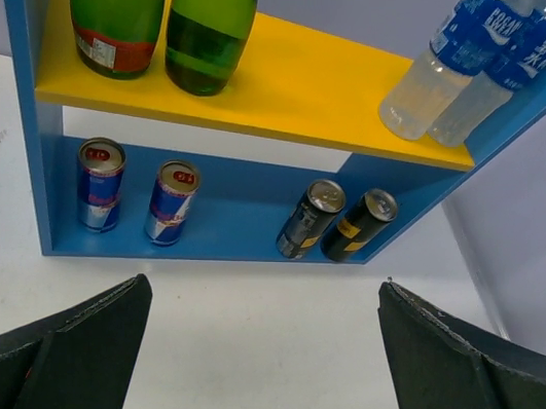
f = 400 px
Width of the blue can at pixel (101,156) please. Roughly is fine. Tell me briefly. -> roughly 5 centimetres
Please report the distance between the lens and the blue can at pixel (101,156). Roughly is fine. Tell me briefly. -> 45 centimetres.
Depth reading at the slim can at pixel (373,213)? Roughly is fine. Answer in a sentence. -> Its depth is about 57 centimetres.
